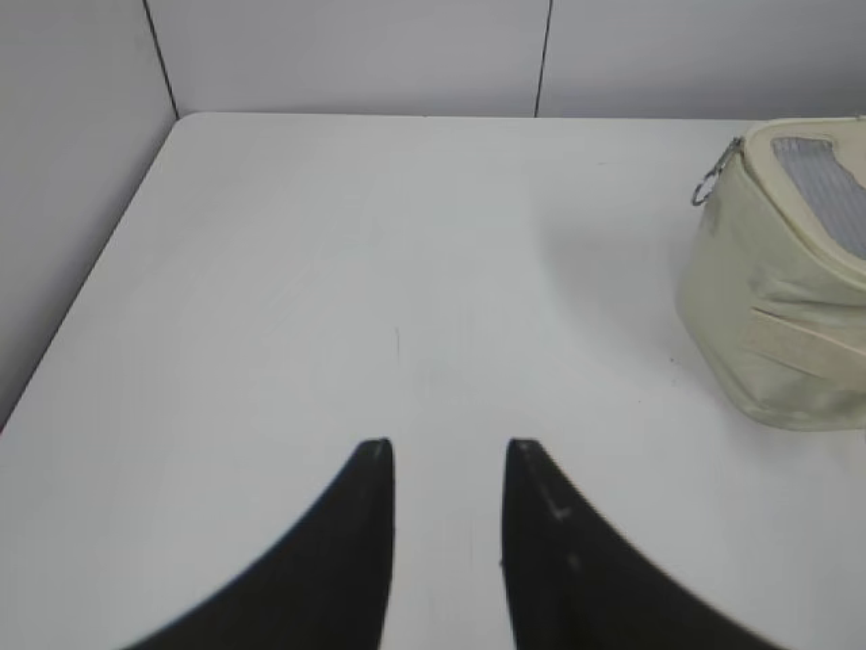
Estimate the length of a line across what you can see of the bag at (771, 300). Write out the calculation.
Actual span ≈ 19.2 cm
Opposite edges: (771, 121), (771, 425)
Span in the image = 425 - 121 = 304 px
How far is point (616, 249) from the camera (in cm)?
55.5
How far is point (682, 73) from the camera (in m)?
0.738
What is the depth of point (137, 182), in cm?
65.1
